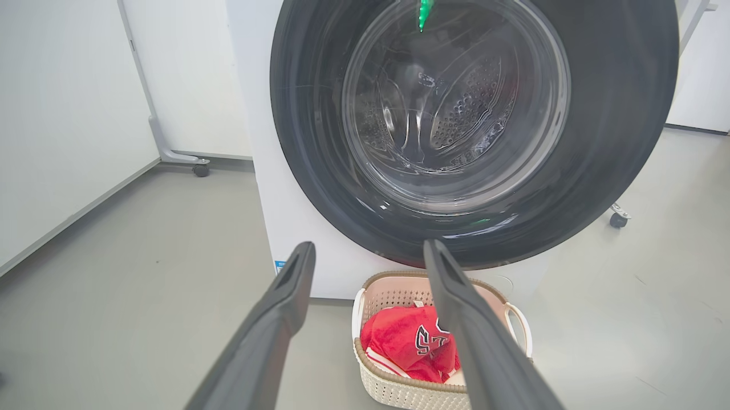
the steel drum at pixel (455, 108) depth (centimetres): 41.3
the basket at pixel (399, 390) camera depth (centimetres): 36.5
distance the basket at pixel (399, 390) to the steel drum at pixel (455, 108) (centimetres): 40.4
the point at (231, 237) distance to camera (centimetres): 77.6
